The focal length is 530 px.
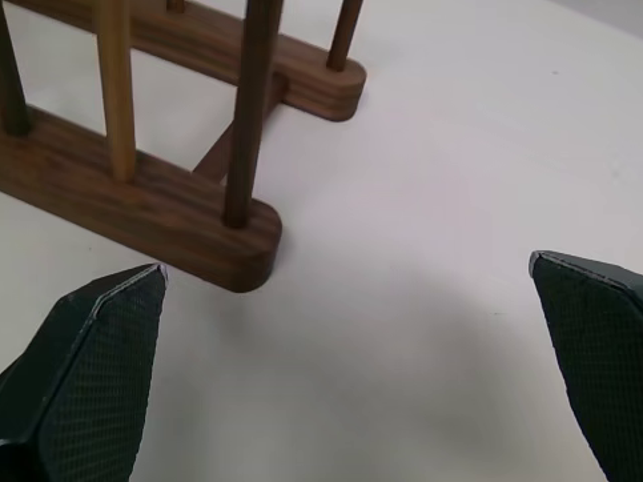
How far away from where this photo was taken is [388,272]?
167 mm

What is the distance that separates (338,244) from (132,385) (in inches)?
3.86

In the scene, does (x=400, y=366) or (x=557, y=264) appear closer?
(x=557, y=264)

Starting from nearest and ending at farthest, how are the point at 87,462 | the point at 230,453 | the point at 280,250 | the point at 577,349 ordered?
the point at 87,462 → the point at 577,349 → the point at 230,453 → the point at 280,250

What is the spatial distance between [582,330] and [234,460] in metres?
0.079

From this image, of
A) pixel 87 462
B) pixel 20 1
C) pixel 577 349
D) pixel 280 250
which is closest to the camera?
pixel 87 462

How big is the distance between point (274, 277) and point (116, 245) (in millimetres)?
49

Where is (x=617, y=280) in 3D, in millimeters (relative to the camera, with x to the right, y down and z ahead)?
(44, 6, 80)

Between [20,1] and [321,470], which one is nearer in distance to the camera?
[321,470]

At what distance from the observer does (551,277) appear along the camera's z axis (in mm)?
98

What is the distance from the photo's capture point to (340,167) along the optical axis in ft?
0.667

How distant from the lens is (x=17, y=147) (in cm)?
15.5

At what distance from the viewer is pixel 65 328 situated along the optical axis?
0.224 ft

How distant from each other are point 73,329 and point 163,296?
33 mm

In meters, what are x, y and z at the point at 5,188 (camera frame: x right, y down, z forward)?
(-0.100, -0.017, 0.161)

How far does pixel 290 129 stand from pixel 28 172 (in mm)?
100

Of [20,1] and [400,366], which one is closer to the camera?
[400,366]

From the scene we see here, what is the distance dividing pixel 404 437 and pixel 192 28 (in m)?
0.182

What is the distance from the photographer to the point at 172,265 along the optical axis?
155mm

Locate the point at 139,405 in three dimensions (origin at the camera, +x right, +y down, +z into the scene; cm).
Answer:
(-3.0, 2.7, 8.5)

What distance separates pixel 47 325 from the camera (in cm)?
6.9

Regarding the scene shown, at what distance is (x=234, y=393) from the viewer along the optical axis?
0.131m

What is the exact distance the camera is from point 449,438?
0.133 metres
